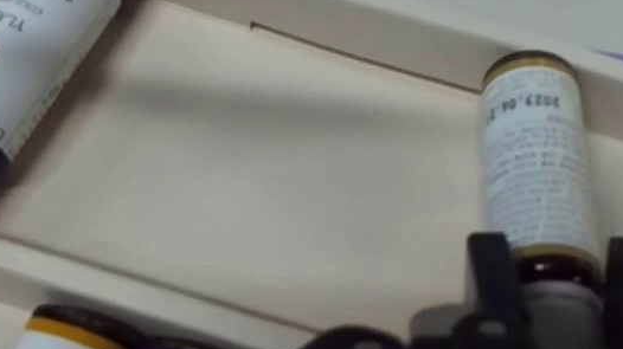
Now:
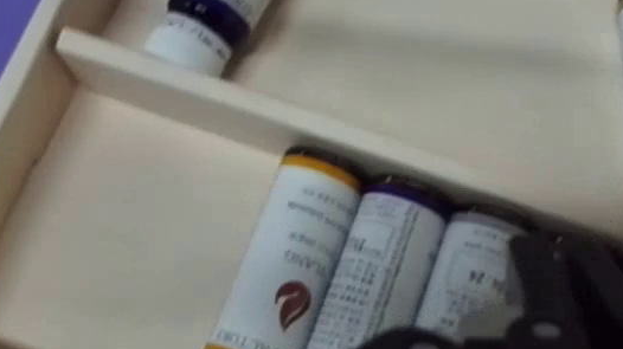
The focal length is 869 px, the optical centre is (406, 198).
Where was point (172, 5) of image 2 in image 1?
out of view
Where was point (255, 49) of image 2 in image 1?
[20, 179]
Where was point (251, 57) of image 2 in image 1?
[15, 190]
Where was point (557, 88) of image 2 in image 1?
[393, 216]
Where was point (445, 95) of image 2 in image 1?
[257, 228]
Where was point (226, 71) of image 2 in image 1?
out of view
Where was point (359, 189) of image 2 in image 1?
out of view
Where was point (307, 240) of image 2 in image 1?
out of view
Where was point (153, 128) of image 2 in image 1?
out of view
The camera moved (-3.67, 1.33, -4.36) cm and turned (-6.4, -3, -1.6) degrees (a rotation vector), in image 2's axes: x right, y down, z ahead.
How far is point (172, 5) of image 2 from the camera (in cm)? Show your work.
In image 1: out of view, so can't triangulate
Depth by eye ~ 23.9 cm
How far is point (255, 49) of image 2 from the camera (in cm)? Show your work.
In image 1: (20, 179)
Lens distortion: small
Without the rotation = (20, 179) rotated by (6.4, 3, 1.6) degrees = (72, 73)
Disparity in x = 72 - 255 = -183 px
Pixels from centre = 72 - 406 = -334 px
Depth = (focal length * move right - pixels from centre * move ahead) / disparity = (869 * (-3.67) - (-334) * (-4.36)) / (-183) = (-3189.23 - 1456.24) / (-183) = -4645.47 / (-183) = 25.4 cm
